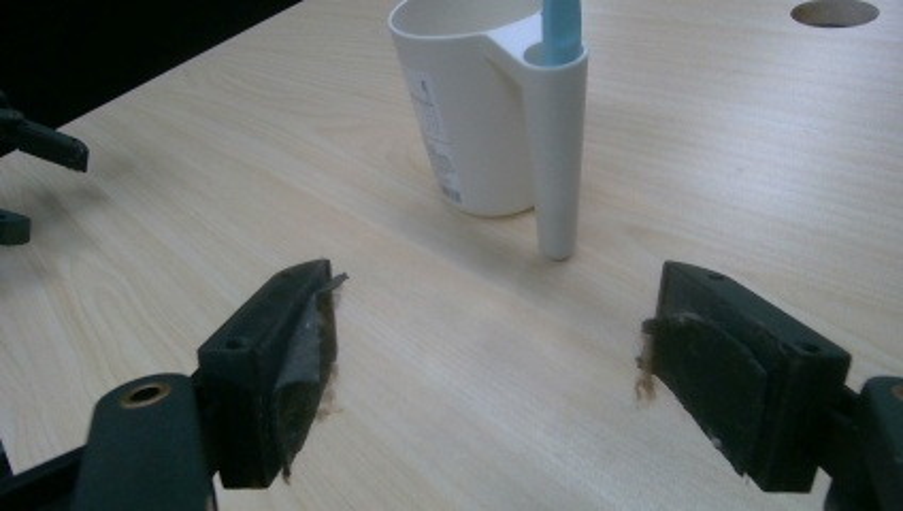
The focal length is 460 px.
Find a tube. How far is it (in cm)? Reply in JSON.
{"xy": [559, 150], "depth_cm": 16.7}
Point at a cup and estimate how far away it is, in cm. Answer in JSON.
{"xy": [469, 105], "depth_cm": 19.3}
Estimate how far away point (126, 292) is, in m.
0.263
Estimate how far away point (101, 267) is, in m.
0.284
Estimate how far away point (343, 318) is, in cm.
22.1
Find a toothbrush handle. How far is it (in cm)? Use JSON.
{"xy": [563, 26], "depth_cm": 13.7}
